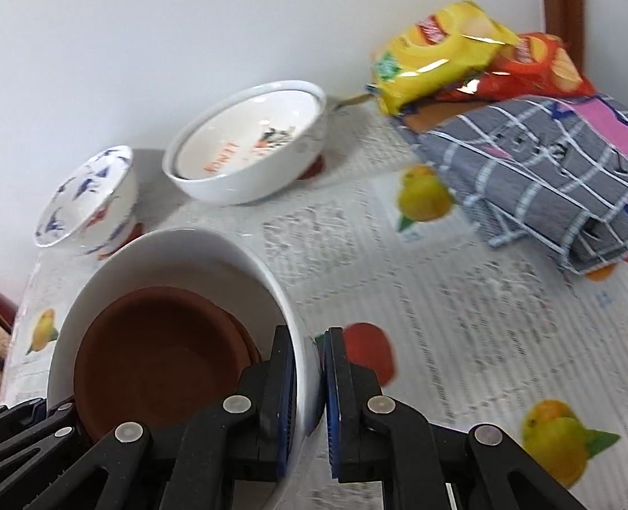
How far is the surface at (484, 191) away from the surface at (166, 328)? Best guess: 22.8 cm.
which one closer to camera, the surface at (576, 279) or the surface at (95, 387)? The surface at (95, 387), by the look of it.
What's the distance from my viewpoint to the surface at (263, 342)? Maybe 12.7 cm.
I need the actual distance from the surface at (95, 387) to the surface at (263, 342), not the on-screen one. Somewhere around 6.8 cm.
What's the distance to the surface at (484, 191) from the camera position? Roughly 23.6 cm.
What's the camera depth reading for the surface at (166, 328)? Approximately 12.1 cm.
